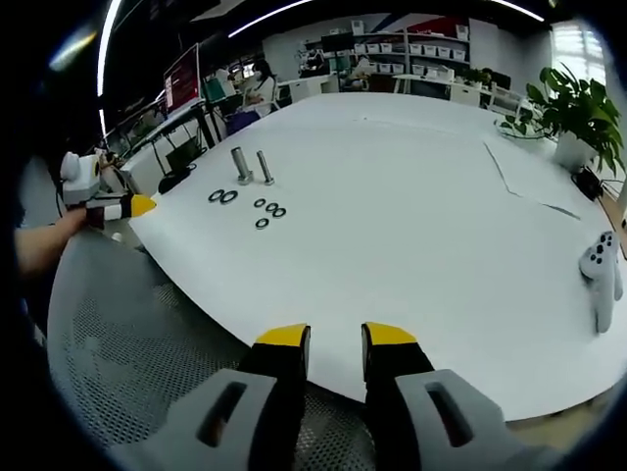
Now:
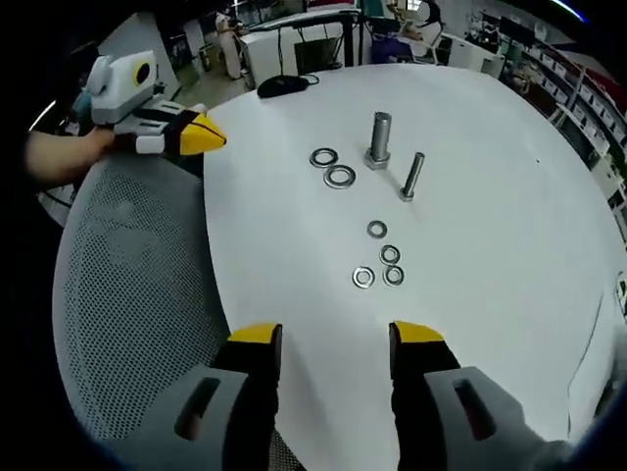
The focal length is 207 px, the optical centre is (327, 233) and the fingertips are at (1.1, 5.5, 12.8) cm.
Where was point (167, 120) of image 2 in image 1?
[116, 198]
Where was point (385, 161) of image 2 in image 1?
[250, 175]
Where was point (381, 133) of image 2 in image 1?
[239, 159]
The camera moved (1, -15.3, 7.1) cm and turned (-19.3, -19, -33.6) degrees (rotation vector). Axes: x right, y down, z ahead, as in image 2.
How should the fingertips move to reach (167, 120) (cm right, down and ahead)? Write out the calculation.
Match in image 1: (116, 198)
Lens distortion: too large to triangulate
Depth: about 14.3 cm
Right of the camera: about -16.9 cm
Down from the camera: about -12.0 cm
From the fingertips = (right, down, depth) - fingertips = (-16.9, -12.0, 14.3) - (1.1, 5.5, 12.8) = (-18.0, -17.5, 1.5) cm
Between the fingers? no
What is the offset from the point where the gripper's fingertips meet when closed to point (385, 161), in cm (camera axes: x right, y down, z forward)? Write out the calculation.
Match in image 1: (250, 175)
Lens distortion: too large to triangulate
Depth: about 22.4 cm
Right of the camera: about 6.8 cm
Down from the camera: about -8.4 cm
From the fingertips = (right, down, depth) - fingertips = (6.8, -8.4, 22.4) - (1.1, 5.5, 12.8) = (5.7, -13.9, 9.6) cm
Between the fingers? no
